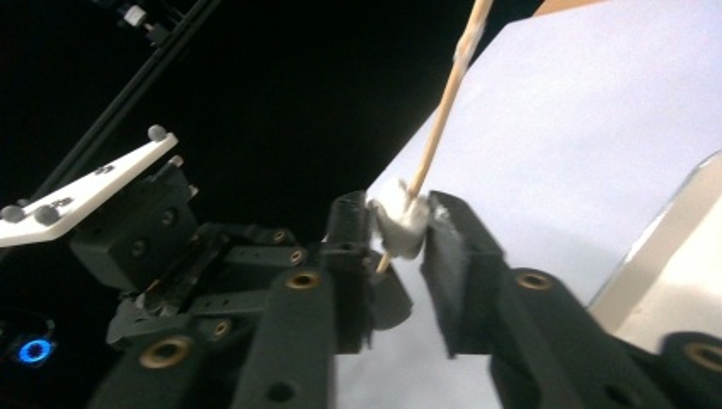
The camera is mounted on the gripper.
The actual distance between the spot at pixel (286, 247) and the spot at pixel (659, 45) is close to 12 in.
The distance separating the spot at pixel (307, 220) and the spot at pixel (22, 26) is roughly 30 in.
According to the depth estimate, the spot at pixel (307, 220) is 41 in from the camera.
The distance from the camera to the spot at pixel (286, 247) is 7 in.
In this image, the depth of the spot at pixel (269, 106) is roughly 37 in.
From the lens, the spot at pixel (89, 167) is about 34 in away.
